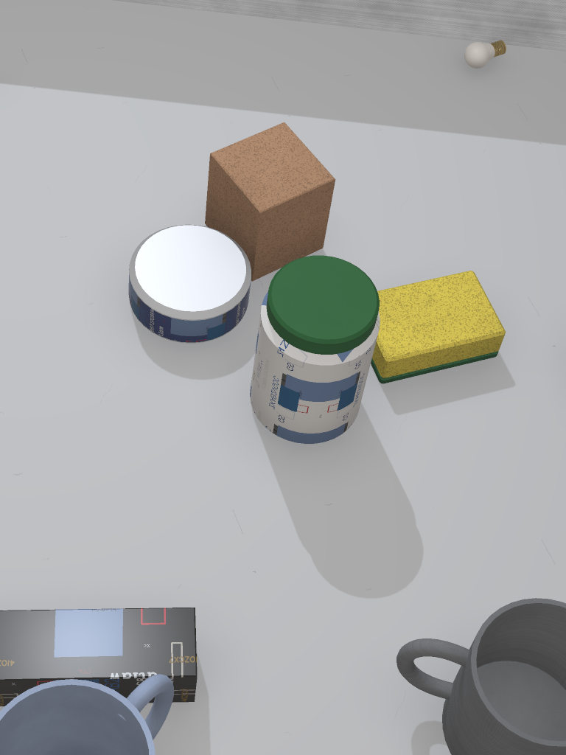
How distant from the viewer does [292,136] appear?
3.262 ft

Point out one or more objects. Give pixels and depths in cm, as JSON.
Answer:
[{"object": "sponge", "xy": [434, 327], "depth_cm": 96.7}]

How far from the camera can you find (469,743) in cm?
79.2

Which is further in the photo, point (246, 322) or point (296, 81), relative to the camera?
point (296, 81)

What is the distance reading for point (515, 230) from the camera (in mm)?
1066

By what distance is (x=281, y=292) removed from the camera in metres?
0.861

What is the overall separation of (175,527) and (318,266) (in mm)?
189

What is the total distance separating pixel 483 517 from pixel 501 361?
5.10 inches

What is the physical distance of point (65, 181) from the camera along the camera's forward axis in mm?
1051

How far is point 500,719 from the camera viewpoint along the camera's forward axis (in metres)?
0.749

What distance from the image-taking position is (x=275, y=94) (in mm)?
1125

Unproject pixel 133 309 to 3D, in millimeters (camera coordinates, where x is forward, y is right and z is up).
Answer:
(979, -105, 48)

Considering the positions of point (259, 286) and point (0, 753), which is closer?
point (0, 753)

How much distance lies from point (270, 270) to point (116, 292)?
4.40 inches

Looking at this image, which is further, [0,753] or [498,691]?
[498,691]

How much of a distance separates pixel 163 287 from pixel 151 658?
0.272m

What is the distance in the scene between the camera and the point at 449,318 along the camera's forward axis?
97.3cm

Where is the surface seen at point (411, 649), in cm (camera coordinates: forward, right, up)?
(79.0, 7.2, -15.4)
